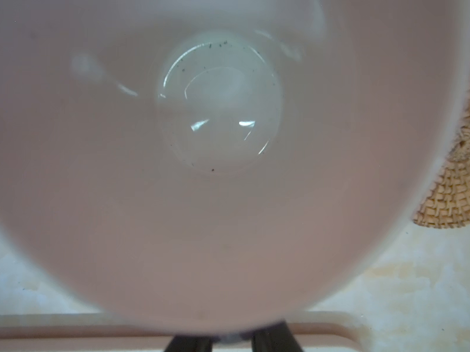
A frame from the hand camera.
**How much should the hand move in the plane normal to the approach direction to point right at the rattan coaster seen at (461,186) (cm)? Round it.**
Right 15 centimetres; up 2 centimetres

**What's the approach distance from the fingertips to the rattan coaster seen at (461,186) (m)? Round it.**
0.05 metres

